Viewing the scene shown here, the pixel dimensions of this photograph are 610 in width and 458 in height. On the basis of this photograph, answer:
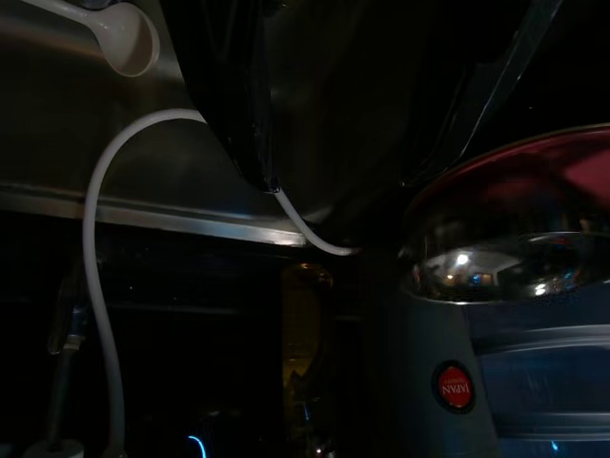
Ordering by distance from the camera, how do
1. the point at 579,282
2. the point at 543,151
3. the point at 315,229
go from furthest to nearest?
the point at 315,229, the point at 579,282, the point at 543,151

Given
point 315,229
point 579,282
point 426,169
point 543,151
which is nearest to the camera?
point 426,169

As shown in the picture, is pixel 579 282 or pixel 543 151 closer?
pixel 543 151

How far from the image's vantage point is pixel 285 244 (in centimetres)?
51.5

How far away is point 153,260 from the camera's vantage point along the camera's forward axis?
0.466m

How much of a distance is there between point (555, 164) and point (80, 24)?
0.416 meters

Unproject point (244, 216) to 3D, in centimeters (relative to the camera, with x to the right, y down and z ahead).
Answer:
(-7.7, -2.6, 48.4)

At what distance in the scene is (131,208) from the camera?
0.438 m

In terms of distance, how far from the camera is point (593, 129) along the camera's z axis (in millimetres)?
229

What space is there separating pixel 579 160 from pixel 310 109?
26.3cm

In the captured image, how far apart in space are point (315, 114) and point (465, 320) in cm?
27.6

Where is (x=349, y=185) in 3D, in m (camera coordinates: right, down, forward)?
(0.051, -0.058, 0.435)

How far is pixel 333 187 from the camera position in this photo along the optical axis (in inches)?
17.56

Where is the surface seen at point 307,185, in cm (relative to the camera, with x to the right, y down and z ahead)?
(0.3, -6.1, 45.6)

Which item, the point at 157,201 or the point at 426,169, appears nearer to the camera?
the point at 426,169

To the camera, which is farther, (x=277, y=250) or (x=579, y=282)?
(x=277, y=250)

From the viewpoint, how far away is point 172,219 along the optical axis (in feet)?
1.497

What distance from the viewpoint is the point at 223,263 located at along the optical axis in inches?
19.84

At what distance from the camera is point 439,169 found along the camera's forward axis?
0.093 metres

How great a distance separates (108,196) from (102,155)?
0.058 meters

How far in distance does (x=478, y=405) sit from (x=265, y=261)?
0.302m

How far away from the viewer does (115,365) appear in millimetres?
316
